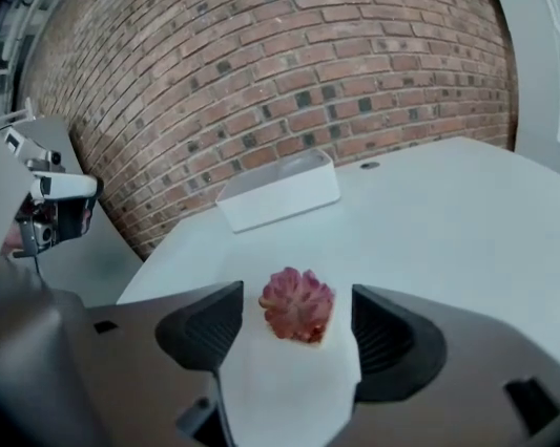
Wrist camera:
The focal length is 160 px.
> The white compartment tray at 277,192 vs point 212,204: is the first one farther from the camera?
No.
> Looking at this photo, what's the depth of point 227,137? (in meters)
Somewhere near 0.442 m.
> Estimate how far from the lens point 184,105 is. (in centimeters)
It's about 37.9 cm away.
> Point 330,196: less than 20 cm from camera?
No.
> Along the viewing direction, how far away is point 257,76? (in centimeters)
33.1 cm, roughly.
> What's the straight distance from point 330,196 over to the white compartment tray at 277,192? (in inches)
Roughly 4.2 in.
